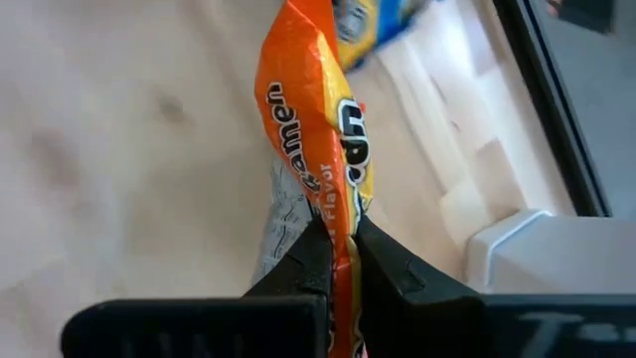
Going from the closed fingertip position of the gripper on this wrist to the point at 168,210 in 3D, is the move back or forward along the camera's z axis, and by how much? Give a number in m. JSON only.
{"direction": "forward", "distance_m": 0.091}

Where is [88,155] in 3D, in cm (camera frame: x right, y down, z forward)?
(-13.1, -1.2, 18.6)

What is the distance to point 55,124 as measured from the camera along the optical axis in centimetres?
18.0

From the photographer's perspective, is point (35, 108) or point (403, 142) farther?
point (403, 142)

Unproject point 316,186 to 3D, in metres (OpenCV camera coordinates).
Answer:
(0.000, 0.003, 0.091)

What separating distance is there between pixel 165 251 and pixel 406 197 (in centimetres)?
17.7

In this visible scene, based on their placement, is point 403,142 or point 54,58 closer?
point 54,58

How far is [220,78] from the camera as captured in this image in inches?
8.26

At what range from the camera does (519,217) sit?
0.279 m

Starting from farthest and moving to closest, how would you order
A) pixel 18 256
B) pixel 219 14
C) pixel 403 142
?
pixel 403 142
pixel 219 14
pixel 18 256

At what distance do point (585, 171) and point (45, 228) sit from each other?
42.2 cm

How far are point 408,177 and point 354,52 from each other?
0.106 m

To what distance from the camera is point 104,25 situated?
18.8 centimetres

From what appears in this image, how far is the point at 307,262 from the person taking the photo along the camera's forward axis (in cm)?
7.3

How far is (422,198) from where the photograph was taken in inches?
10.31

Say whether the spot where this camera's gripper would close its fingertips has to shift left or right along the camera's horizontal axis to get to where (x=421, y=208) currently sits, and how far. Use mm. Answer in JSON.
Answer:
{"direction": "right", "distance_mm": 74}

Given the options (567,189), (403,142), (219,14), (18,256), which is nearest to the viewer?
(18,256)

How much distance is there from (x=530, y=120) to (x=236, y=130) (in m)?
0.268

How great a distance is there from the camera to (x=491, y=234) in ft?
0.884

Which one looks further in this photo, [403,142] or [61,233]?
[403,142]

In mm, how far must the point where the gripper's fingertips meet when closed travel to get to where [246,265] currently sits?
127

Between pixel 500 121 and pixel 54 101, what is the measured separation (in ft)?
1.082

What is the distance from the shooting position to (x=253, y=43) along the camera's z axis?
0.217 metres

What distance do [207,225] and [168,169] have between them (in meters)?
0.042

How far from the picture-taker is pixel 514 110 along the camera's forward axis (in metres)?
0.295

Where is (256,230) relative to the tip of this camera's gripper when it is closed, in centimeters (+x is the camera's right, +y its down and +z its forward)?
(-5.0, 1.8, 10.9)

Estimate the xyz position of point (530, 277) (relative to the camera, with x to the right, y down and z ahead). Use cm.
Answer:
(14.6, 7.0, 22.1)
